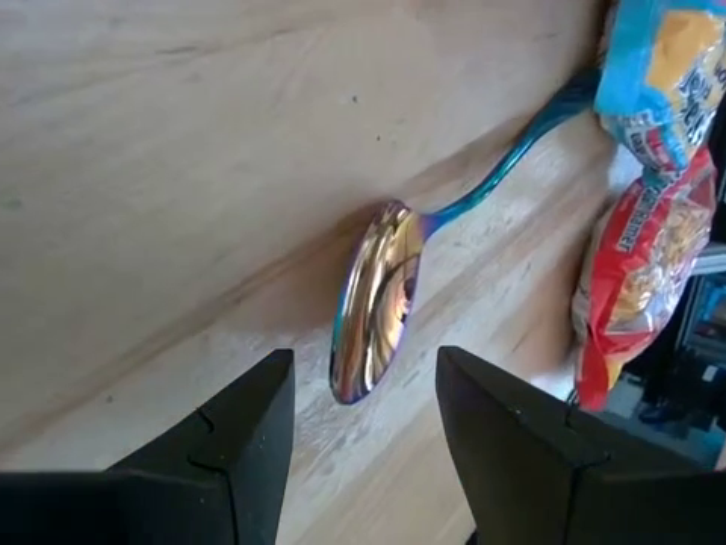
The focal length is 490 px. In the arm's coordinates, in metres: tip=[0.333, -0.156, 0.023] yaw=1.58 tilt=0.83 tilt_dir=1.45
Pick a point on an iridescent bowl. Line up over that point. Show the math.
Iridescent bowl: at (369, 321)
Spot straight below the gripper: (289, 326)
Error right in the image ≈ 0.013 m
Error up in the image ≈ 0.001 m
Image right, in the arm's axes = (cos(yaw), sin(yaw)) = (cos(1.58), sin(1.58)) = (-0.009, 1.000)
Image up, in the arm's axes = (-sin(yaw), cos(yaw)) = (-1.000, -0.009)
Move = error right × image right + error up × image up = 0.013 × (-0.009, 1.000) + 0.001 × (-1.000, -0.009) = (-0.001, 0.013) m
Goal = tip + move = (0.333, -0.156) + (-0.001, 0.013) = (0.332, -0.143) m
Length of the move = √((-0.001)² + 0.013²) = 0.013 m
Lined up before moving (within 0.02 m)? 0.013 < 0.02, so yes
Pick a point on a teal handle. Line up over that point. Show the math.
Teal handle: at (518, 149)
Spot straight below the gripper: (289, 326)
Error right in the image ≈ 0.112 m
Error up in the image ≈ 0.029 m
Image right, in the arm's axes = (cos(yaw), sin(yaw)) = (cos(1.58), sin(1.58)) = (-0.009, 1.000)
Image up, in the arm's axes = (-sin(yaw), cos(yaw)) = (-1.000, -0.009)
Move = error right × image right + error up × image up = 0.112 × (-0.009, 1.000) + 0.029 × (-1.000, -0.009) = (-0.030, 0.112) m
Goal = tip + move = (0.333, -0.156) + (-0.030, 0.112) = (0.303, -0.044) m
Length of the move = √((-0.030)² + 0.112²) = 0.116 m
Lined up before moving (within 0.02 m)? 0.116 ≥ 0.02, so no
